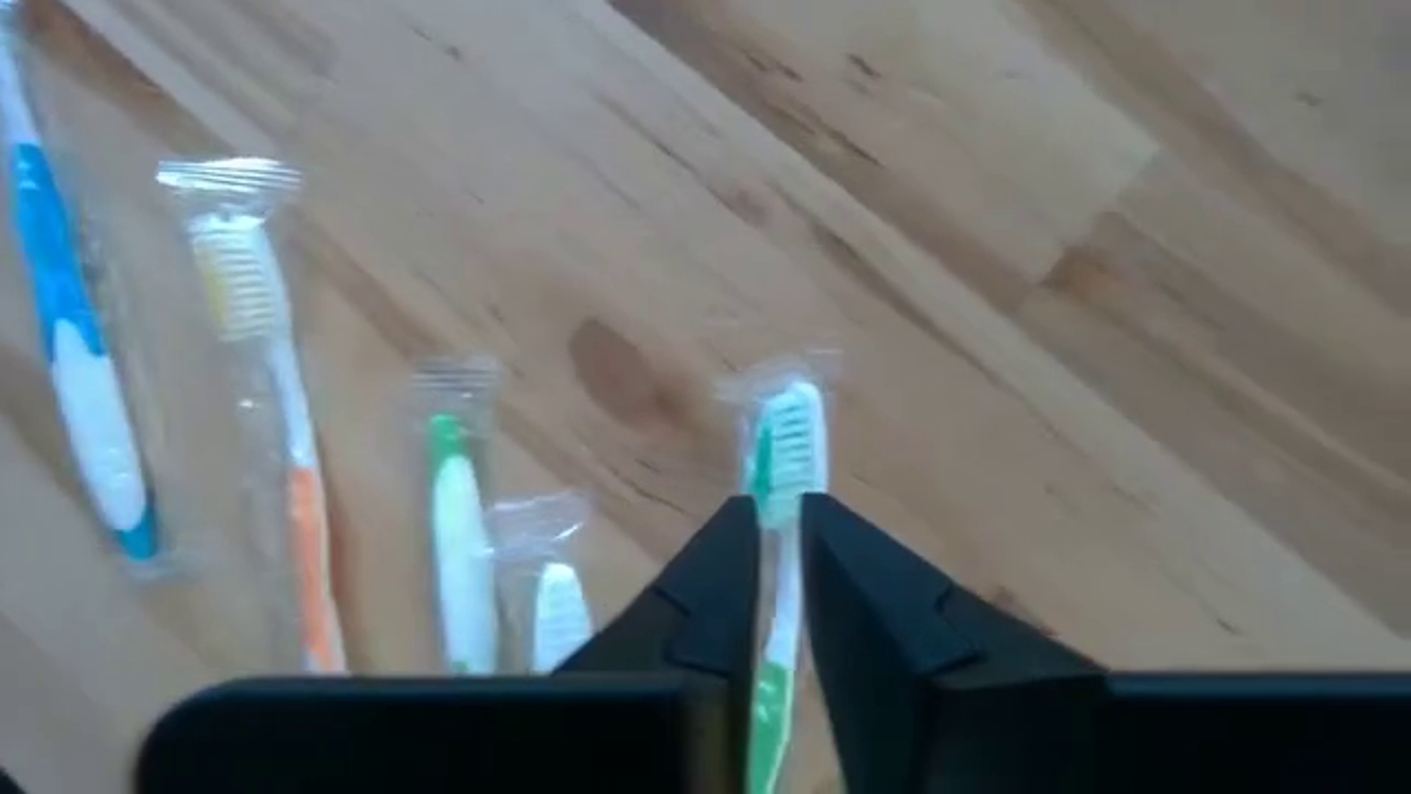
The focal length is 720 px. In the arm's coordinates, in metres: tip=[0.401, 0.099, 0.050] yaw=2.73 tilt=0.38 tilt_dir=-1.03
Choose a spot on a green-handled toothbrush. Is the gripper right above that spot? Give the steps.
Green-handled toothbrush: pixel (777, 497)
Spot straight below the gripper: (841, 449)
Offset right in the picture ≈ -0.014 m
Offset up in the picture ≈ -0.011 m
Picture right, in the arm's axes = (cos(yaw), sin(yaw)) = (cos(2.73), sin(2.73)) = (-0.916, 0.400)
Picture up, in the arm's axes = (-sin(yaw), cos(yaw)) = (-0.400, -0.916)
Move = offset right * picture right + offset up * picture up = -0.014 * (-0.916, 0.400) + (-0.011) * (-0.400, -0.916) = (0.017, 0.004) m
Goal = tip + move = (0.401, 0.099) + (0.017, 0.004) = (0.418, 0.103) m
Distance to move = sqrt(0.017^2 + 0.004^2) = 0.017 m
Lined up (within 0.02 m)? 0.017 < 0.02, so yes
